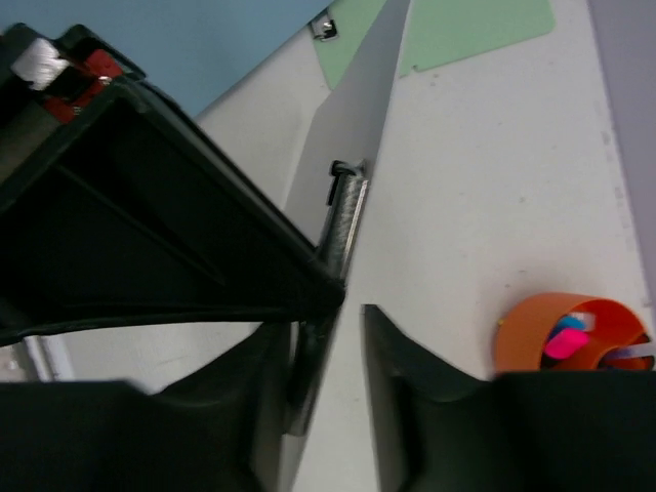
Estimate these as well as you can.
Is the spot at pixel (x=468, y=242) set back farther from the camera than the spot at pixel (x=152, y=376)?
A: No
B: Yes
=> B
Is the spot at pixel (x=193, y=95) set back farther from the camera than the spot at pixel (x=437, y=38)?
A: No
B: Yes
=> A
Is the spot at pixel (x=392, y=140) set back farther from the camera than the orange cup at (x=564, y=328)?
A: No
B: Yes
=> B
